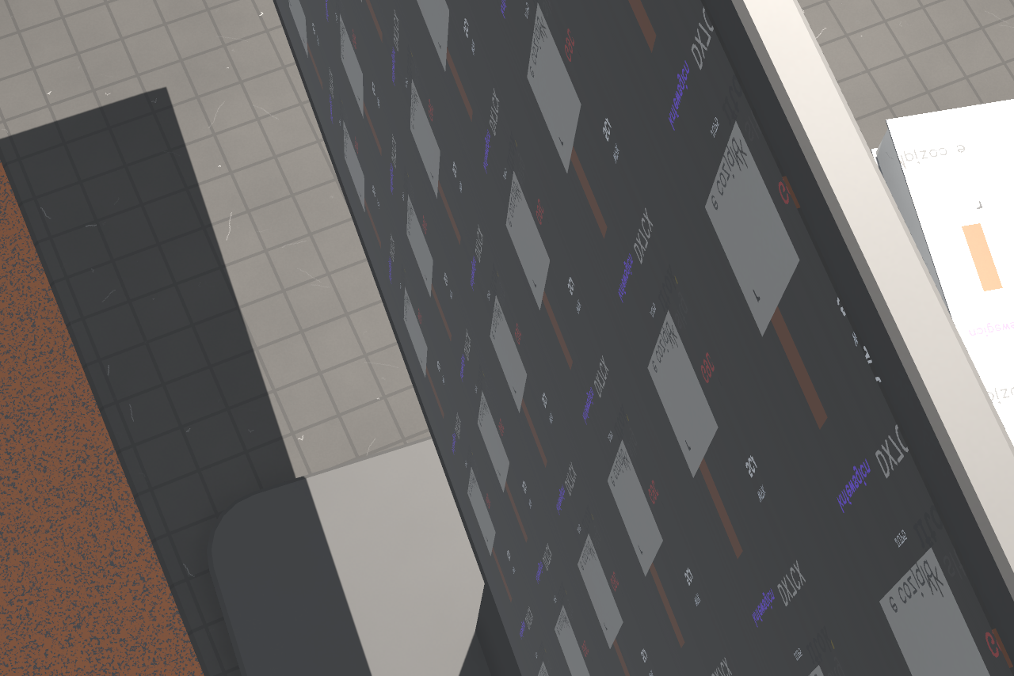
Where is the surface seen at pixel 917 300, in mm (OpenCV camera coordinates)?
(48, -4, 216)

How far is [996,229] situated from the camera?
0.787 m

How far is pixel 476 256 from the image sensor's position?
0.441 metres

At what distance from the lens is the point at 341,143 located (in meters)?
0.607

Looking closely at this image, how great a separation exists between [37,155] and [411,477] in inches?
8.68

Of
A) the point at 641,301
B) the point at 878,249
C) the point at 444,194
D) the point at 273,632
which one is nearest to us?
the point at 878,249

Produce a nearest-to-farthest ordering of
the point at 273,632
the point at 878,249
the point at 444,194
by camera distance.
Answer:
the point at 878,249
the point at 444,194
the point at 273,632

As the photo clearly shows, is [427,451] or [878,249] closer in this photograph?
[878,249]

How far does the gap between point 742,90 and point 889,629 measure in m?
0.073

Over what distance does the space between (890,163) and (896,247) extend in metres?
0.610

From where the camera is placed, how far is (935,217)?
0.788 m

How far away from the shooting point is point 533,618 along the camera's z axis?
517 mm

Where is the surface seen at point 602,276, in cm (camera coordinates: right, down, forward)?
(1.7, -1.1, 33.2)

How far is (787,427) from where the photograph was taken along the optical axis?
0.259 metres

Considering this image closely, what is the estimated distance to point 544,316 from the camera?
0.388 meters

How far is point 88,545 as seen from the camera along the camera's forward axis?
1.467 m

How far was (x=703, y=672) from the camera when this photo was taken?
1.137 ft

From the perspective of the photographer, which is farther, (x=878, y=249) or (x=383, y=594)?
(x=383, y=594)

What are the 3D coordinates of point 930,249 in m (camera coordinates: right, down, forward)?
(0.178, -0.037, 0.782)

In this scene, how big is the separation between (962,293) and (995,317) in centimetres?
1.7

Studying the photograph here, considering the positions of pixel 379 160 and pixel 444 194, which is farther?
pixel 379 160

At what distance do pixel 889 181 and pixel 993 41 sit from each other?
3.79 inches

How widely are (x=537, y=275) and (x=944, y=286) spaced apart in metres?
0.430
